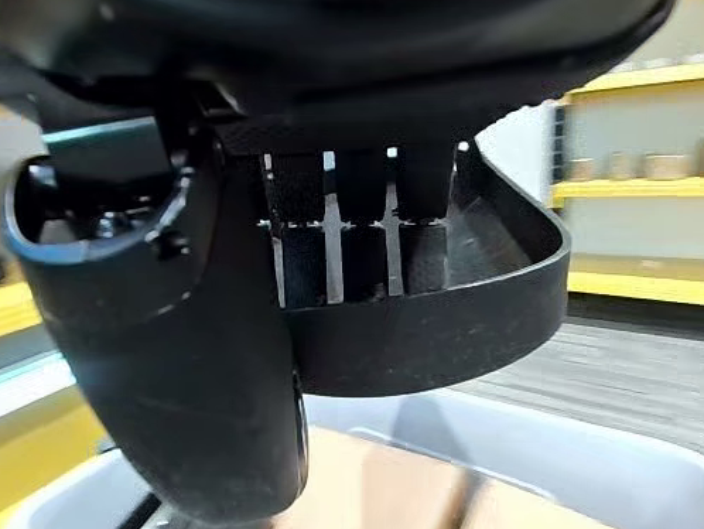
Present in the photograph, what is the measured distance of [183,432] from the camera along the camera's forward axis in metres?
0.08

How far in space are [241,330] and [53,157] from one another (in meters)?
0.04

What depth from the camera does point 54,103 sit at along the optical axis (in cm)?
5.6

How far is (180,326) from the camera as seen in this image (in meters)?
0.07

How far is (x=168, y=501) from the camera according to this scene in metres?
0.09

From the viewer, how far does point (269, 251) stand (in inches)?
3.20

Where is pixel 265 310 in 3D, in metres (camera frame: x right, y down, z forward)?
(-0.016, 0.009, 0.080)

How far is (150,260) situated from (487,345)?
0.261 feet

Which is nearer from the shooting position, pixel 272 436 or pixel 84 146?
pixel 84 146

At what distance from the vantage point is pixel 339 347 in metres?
0.10

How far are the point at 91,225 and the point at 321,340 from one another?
0.170ft

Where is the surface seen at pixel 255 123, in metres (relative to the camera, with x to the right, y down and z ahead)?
(-0.016, -0.024, 0.071)

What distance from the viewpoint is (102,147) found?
0.06 meters

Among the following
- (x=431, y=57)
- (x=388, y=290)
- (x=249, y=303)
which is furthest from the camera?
(x=388, y=290)

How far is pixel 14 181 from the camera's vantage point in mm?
64

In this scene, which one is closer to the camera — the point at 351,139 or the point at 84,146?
the point at 84,146

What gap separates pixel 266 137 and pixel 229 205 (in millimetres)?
15

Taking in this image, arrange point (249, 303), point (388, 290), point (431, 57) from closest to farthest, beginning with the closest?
1. point (431, 57)
2. point (249, 303)
3. point (388, 290)

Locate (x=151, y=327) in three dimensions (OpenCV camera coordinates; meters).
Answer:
(-0.032, 0.010, 0.067)

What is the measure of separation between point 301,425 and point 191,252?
5.8cm

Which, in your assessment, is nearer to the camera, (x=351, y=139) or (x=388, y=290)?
(x=351, y=139)

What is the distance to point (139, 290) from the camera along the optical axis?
6.3cm

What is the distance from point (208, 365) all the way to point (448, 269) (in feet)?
0.33
